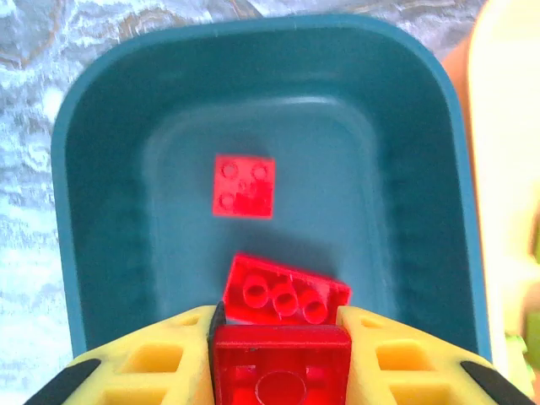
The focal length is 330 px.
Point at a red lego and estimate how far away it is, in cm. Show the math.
Location: (245, 179)
Edge pixels: (214, 184), (273, 188)
Size in pixels = √((273 - 214)² + (188 - 184)²) = 59 px
Real size ≈ 3.1 cm
Distance = focal length × real size / size in pixels = 330 × 3.1 / 59 = 17.3 cm
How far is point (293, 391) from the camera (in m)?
0.066
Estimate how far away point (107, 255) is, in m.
0.148
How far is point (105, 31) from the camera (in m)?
0.192
